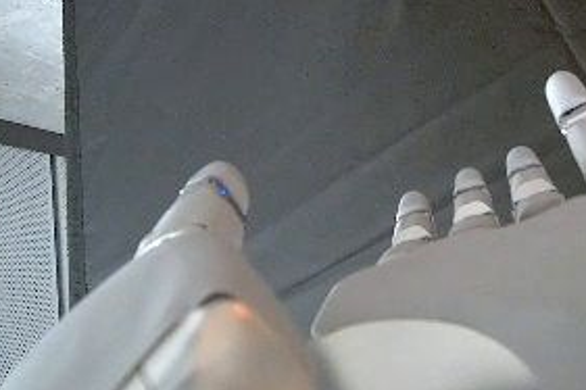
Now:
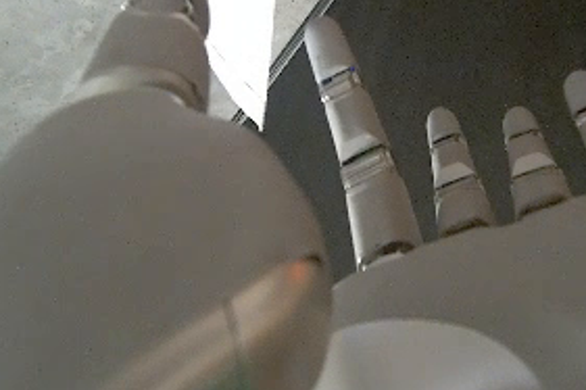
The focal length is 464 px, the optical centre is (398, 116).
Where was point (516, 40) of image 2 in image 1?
out of view
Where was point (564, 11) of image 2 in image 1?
out of view
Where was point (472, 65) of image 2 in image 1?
out of view
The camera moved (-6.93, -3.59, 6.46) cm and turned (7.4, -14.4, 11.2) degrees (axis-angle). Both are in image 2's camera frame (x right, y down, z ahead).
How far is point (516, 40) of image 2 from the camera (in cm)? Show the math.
In image 1: out of view, so can't triangulate
Estimated depth ≈ 61.3 cm
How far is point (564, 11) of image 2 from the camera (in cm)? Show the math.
In image 1: out of view, so can't triangulate
Estimated depth ≈ 57.9 cm
